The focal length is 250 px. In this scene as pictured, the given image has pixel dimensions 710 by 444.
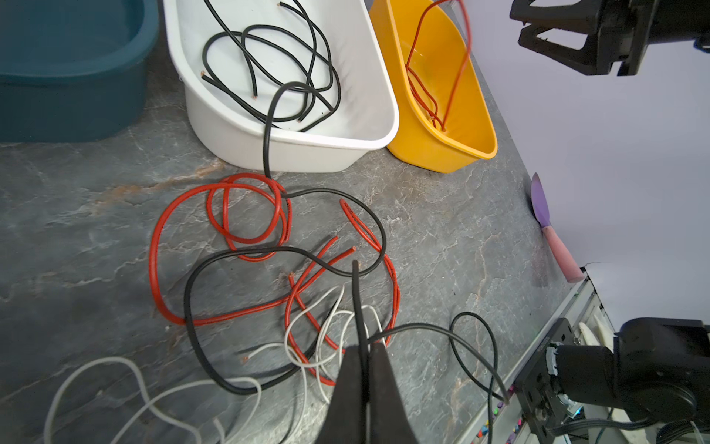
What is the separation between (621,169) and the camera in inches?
19.06

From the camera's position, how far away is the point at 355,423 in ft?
0.20

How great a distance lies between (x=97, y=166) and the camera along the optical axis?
0.15 m

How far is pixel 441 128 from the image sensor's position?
38.1cm

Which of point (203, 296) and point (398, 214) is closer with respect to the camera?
point (203, 296)

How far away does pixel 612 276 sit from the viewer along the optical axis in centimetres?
52.5

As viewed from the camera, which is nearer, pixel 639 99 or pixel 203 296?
pixel 203 296

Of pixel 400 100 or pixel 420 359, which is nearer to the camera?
pixel 420 359

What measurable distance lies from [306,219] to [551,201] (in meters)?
0.61

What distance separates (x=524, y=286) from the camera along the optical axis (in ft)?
1.24

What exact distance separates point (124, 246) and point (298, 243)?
10.4 centimetres

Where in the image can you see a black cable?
[358, 307]

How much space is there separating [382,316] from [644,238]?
0.59 metres

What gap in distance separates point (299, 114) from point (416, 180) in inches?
6.23

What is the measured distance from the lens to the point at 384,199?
27.1cm

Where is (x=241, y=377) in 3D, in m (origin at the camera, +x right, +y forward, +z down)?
(-0.073, 0.153, 0.091)

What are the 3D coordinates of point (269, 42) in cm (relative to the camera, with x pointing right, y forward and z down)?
(-8.9, 24.4, -16.1)

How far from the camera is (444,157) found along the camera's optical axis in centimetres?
28.9
